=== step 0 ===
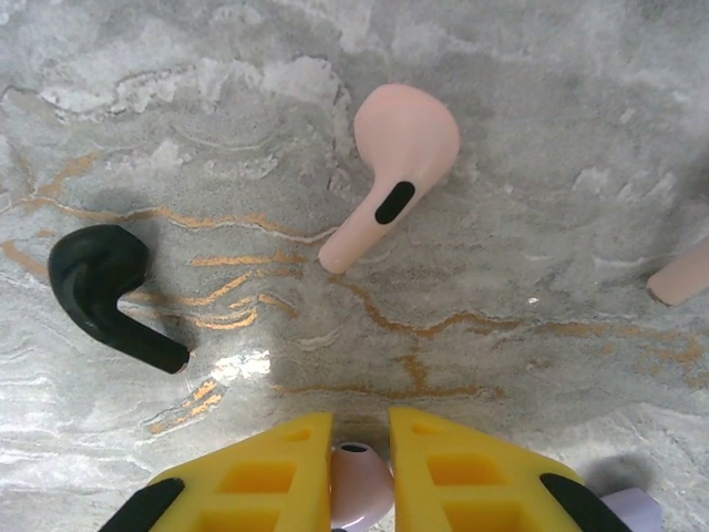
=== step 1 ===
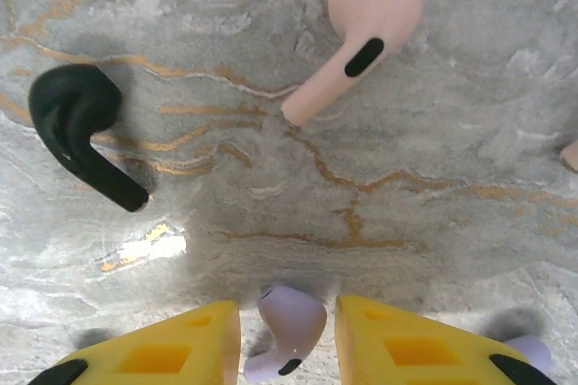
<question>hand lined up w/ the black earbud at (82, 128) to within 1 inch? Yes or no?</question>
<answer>No.</answer>
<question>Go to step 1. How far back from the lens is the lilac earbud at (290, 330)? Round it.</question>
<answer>Approximately 4 inches.</answer>
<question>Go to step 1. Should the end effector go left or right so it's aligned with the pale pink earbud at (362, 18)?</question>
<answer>Right.</answer>
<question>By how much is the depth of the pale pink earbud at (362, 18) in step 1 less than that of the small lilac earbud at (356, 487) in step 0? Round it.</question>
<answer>1 inch.</answer>
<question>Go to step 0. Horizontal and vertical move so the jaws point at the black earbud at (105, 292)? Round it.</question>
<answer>Left by 2 inches, then up by 1 inch.</answer>
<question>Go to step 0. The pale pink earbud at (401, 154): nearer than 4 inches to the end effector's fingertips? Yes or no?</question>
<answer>Yes.</answer>
